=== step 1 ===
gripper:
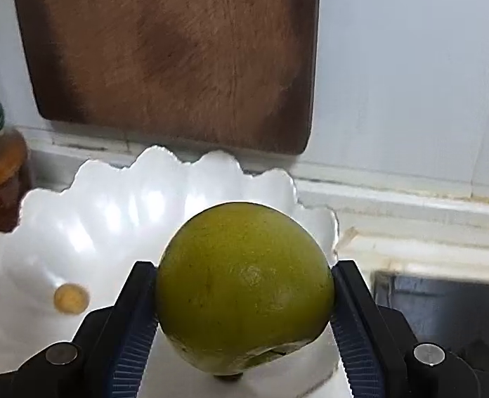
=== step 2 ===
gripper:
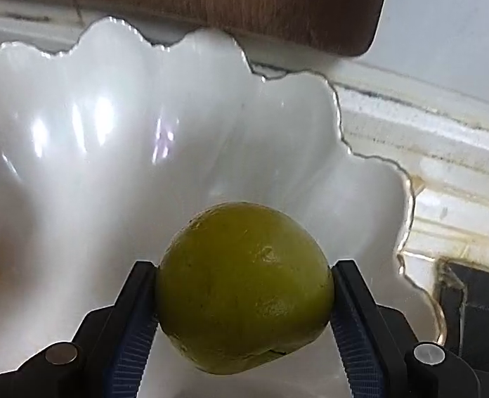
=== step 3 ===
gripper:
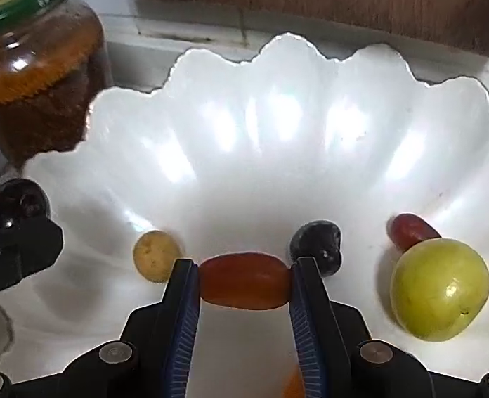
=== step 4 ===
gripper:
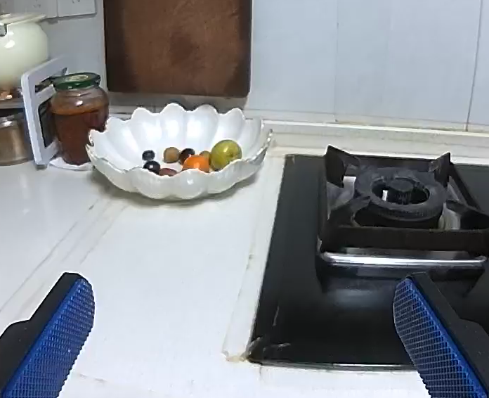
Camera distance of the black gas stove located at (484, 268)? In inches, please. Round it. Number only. 18
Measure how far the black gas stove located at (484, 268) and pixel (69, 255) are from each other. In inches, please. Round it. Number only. 19
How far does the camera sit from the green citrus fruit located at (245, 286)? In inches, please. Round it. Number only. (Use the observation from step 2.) 4
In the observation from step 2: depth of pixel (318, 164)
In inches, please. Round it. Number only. 8
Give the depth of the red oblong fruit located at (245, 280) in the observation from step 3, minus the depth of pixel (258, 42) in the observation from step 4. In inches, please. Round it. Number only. -23
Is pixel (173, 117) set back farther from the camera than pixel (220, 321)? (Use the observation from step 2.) Yes.
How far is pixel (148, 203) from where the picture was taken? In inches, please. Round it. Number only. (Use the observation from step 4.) 24
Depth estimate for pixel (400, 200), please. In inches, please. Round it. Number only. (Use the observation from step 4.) 20
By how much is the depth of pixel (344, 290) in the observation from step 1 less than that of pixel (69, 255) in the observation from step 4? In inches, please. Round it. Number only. 15
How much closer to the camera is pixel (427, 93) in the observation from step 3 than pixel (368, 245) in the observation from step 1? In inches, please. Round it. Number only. 6
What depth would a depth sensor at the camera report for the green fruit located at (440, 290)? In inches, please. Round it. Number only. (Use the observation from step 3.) 7
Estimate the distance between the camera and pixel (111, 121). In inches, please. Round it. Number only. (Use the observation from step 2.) 9
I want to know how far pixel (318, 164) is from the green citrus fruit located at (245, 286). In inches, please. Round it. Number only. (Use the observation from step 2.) 5
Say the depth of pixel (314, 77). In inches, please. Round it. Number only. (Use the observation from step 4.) 29
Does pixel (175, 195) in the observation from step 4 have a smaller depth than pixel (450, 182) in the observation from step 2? No.
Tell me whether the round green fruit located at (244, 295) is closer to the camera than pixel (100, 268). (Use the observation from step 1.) Yes.
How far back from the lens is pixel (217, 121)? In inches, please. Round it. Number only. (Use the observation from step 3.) 11
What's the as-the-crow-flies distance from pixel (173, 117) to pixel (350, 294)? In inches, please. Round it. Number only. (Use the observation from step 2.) 7
